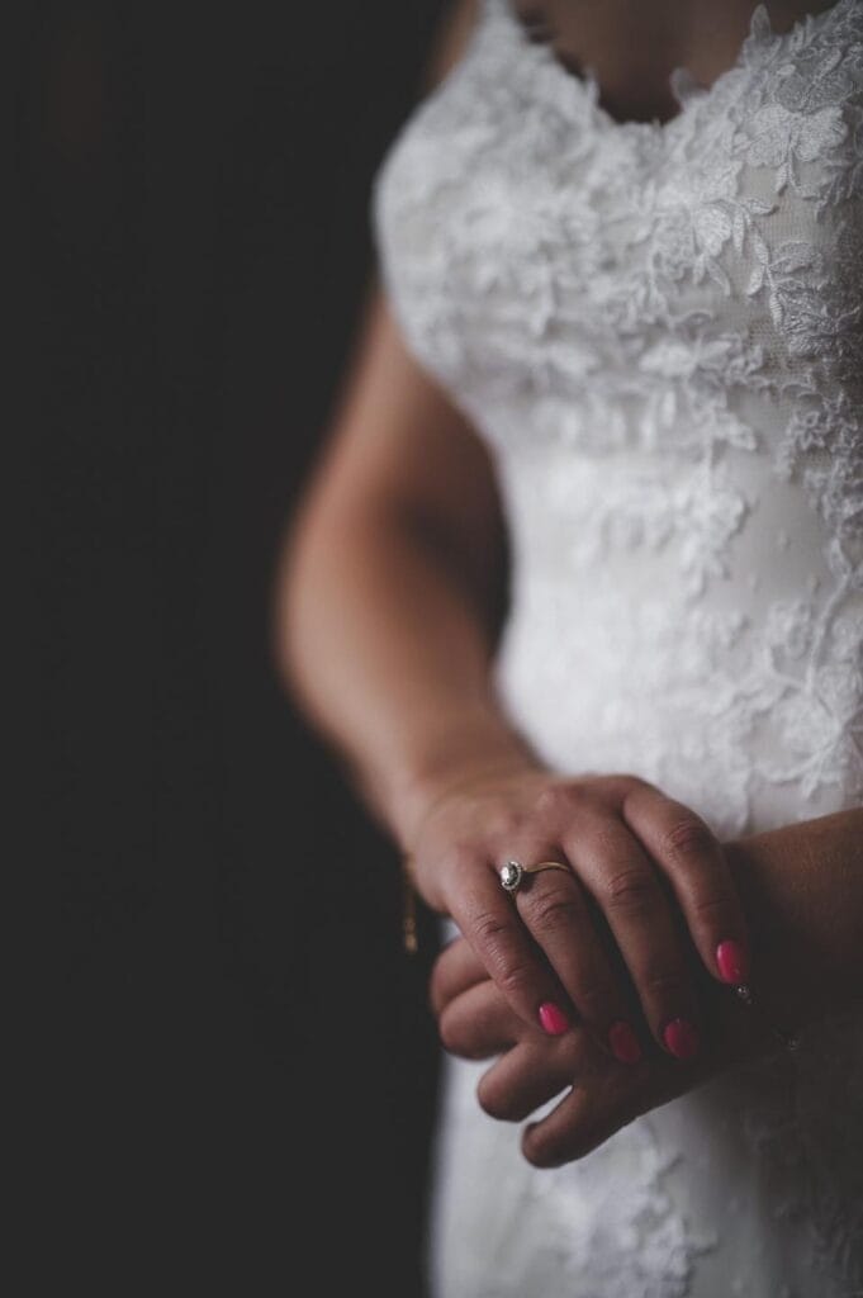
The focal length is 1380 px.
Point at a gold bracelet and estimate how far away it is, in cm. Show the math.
Position in the image: (409, 910)
Edge pixels: (406, 857), (412, 955)
Apparent size = √((412 - 406)² + (955 - 857)²) = 98 px
Real size ≈ 3.9 cm
Depth = focal length · real size / apparent size = 1380 · 3.9 / 98 = 54.9 cm
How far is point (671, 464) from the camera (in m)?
0.528
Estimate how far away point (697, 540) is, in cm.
51.7
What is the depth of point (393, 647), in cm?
64.1
